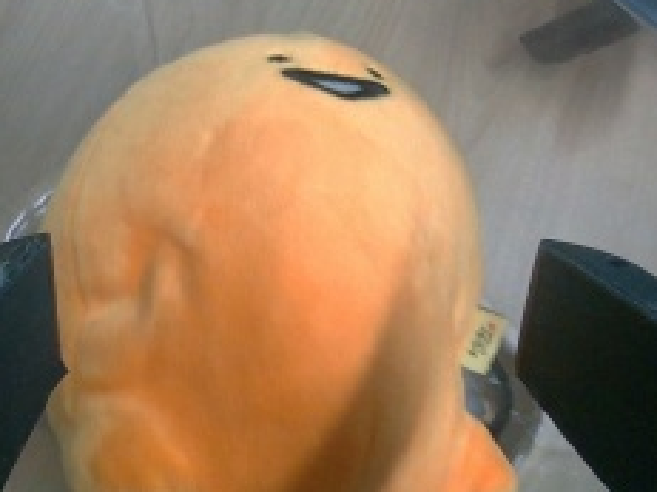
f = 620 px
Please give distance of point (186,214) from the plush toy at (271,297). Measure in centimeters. 2.7cm
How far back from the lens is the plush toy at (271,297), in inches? 4.8in
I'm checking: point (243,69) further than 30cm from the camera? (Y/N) N
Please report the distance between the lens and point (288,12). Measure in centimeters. 27.5cm
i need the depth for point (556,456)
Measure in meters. 0.236m
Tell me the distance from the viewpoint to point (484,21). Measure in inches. 11.4in
